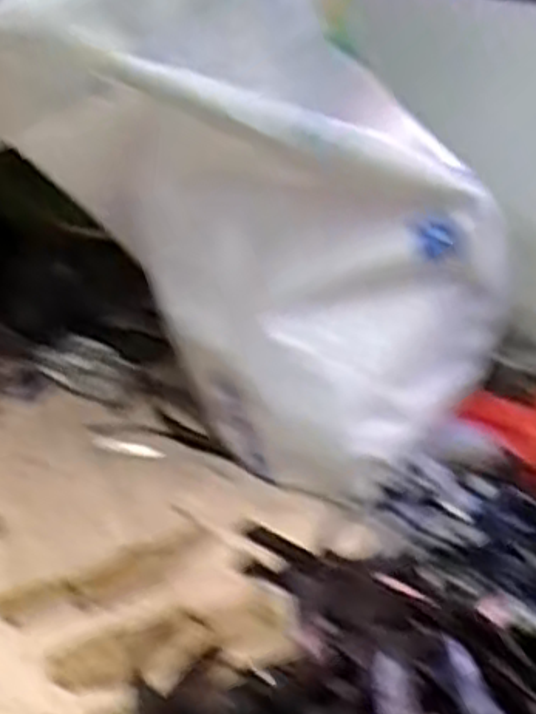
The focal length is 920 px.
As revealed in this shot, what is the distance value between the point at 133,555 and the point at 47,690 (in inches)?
6.59

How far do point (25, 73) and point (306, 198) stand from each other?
24.7 centimetres

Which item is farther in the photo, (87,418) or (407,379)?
(87,418)

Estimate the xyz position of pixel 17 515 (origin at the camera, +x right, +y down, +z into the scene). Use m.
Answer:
(-0.215, 0.136, 0.775)

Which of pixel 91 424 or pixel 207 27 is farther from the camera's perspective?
pixel 91 424

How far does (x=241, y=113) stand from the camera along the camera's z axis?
0.672 metres

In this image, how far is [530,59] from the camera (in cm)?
109.5

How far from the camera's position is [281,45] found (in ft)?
2.478

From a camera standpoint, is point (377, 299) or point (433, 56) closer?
point (377, 299)

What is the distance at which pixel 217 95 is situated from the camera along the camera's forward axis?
2.162ft

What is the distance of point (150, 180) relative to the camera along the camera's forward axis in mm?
805

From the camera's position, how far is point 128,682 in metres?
0.602

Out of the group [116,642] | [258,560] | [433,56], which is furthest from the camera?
[433,56]

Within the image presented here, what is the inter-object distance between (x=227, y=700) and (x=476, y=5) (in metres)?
0.811

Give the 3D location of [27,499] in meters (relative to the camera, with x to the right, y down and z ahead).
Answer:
(-0.212, 0.125, 0.796)

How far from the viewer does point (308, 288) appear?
81.7 centimetres

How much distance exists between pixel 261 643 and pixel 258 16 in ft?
1.488

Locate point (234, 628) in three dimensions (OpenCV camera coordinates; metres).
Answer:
(-0.025, 0.200, 0.662)

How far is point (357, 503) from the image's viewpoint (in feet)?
2.668

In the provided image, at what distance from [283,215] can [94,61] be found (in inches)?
8.71

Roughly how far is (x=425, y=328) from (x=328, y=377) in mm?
94

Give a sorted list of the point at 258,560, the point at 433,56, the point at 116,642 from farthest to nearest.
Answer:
the point at 433,56 → the point at 258,560 → the point at 116,642

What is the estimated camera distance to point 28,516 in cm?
77.6
